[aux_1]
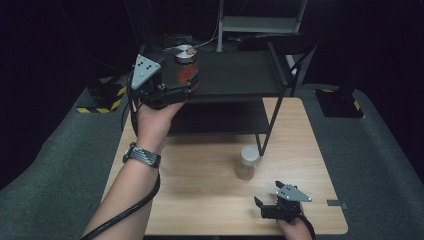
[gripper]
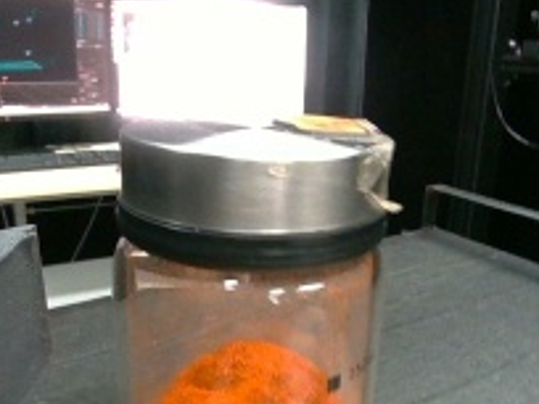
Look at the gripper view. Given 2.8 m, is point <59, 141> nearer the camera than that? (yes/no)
Yes
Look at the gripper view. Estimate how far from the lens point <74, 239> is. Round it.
Roughly 1.7 m
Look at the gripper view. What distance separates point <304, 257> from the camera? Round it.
Roughly 0.1 m
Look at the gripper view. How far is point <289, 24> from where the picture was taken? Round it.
Roughly 1.7 m
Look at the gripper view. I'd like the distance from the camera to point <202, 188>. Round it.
Roughly 0.1 m
